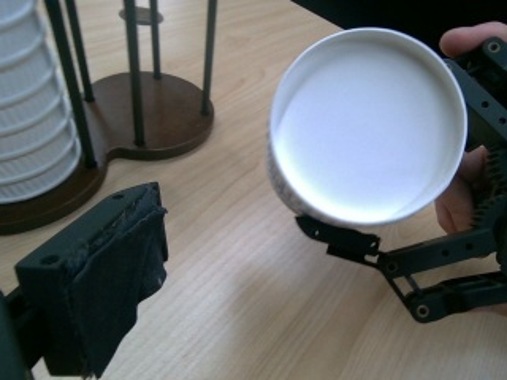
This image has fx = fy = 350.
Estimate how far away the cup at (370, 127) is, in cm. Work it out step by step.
Physical span ≈ 5.9 cm
Opposite edges: (270, 122), (466, 133)
Apparent span = √((466 - 270)² + (133 - 122)²) = 196 px
Distance = focal length × physical span / apparent span = 350 × 5.9 / 196 = 10.5 cm
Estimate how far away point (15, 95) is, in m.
0.166
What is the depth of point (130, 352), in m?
0.176
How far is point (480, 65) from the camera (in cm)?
15.7
